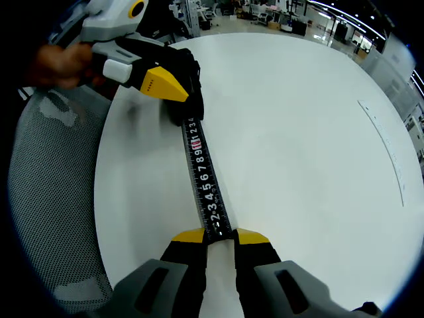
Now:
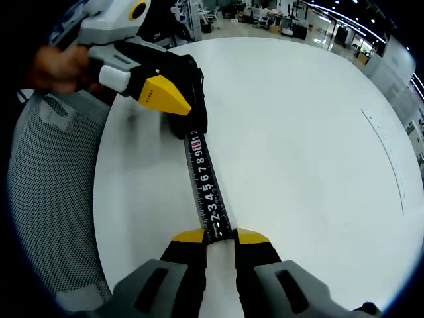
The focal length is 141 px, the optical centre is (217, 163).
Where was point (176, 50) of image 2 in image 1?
[174, 45]
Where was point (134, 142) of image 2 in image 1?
[135, 133]
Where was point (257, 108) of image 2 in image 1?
[253, 100]
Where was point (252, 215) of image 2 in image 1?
[249, 200]
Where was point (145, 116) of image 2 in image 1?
[145, 109]
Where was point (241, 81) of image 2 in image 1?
[238, 74]
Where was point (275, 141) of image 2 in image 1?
[271, 130]
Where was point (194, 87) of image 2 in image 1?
[191, 77]
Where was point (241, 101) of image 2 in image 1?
[238, 93]
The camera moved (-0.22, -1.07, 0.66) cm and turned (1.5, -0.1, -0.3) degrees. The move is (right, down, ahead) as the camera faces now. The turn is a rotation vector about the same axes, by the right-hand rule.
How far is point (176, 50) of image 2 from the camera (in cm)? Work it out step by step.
Same point in image 1: (174, 45)
Lens distortion: too large to triangulate
Estimated depth ~ 32.7 cm
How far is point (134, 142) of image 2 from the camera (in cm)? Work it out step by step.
Same point in image 1: (135, 133)
Lens distortion: too large to triangulate
Estimated depth ~ 18.0 cm
